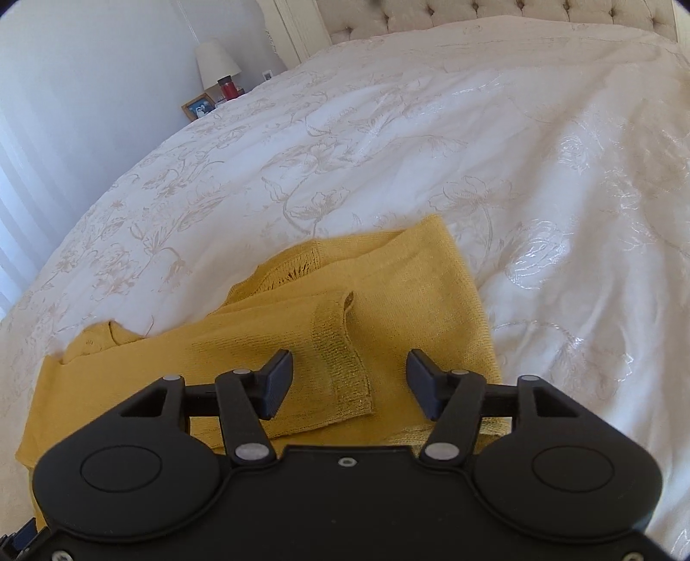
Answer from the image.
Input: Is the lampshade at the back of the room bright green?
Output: No, the lampshade is off-white.
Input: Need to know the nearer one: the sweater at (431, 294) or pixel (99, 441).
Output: pixel (99, 441)
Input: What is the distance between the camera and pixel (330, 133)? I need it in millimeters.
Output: 354
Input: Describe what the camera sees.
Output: A mustard-yellow knitted garment lies partly folded on a bed with a pale, floral-patterned cover. Black gripper fingers reach in from the bottom of the view. Behind the bed are a tufted headboard, a lamp and a picture frame near a light-coloured wall.
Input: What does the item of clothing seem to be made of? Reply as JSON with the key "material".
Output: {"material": "knitted fabric"}
